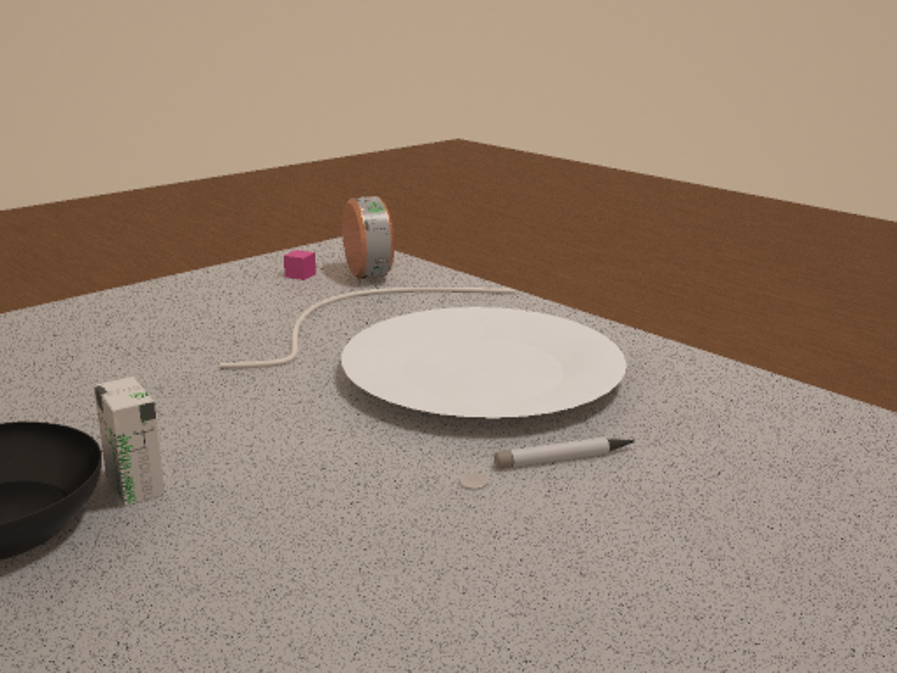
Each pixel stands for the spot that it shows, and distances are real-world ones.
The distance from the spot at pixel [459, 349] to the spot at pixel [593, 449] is 20.6 centimetres.
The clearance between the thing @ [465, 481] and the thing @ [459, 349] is 5.6 centimetres.
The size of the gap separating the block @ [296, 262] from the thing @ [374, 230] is 3.4 centimetres.
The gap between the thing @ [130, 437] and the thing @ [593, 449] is 21.4 centimetres.
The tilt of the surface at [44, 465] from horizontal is 49°.
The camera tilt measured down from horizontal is 22°.
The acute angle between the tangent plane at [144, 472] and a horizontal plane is 90°.
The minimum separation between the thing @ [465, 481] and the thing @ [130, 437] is 18.7 centimetres.
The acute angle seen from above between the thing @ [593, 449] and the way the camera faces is 73°.
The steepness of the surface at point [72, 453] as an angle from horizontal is 62°.
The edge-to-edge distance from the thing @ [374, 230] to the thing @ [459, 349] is 12.4 centimetres.
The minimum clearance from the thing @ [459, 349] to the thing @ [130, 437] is 16.6 centimetres.
